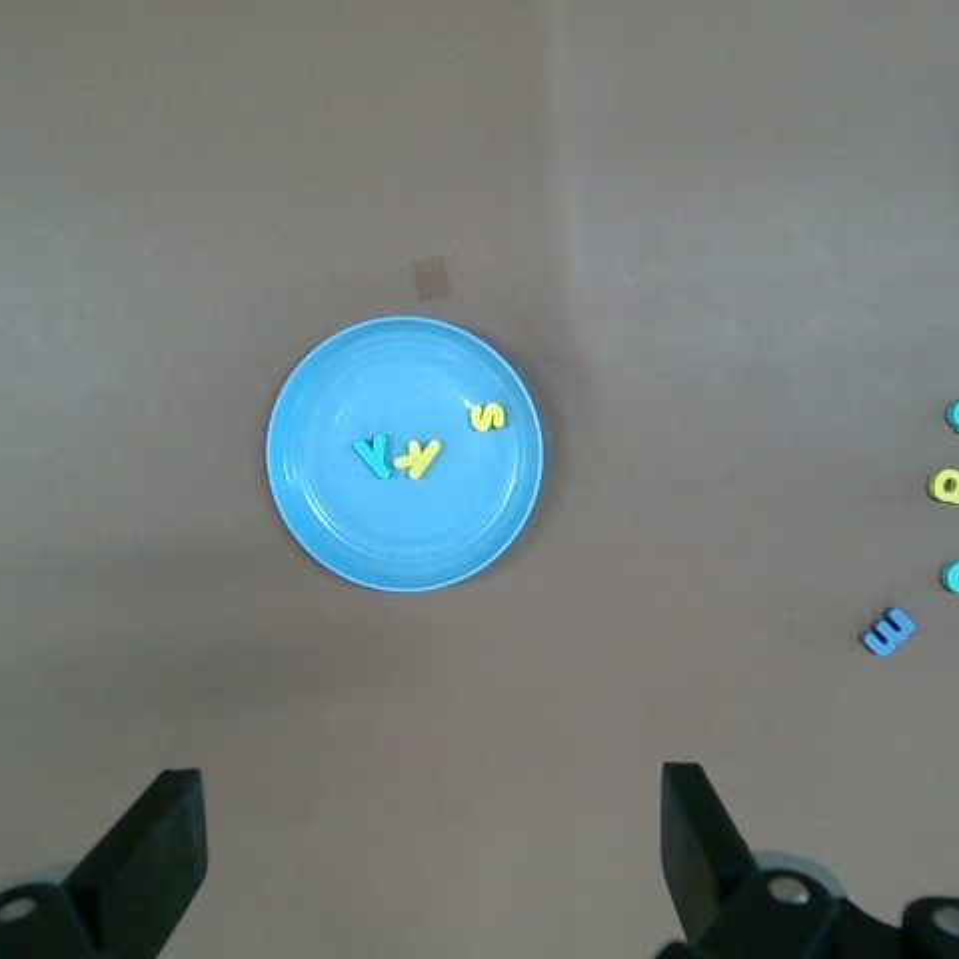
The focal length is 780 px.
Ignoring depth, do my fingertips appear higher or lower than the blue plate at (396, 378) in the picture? Lower
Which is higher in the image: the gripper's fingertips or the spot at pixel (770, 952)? The gripper's fingertips
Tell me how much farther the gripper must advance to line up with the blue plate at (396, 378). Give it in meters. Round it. 0.41 m
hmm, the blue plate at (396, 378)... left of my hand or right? Left
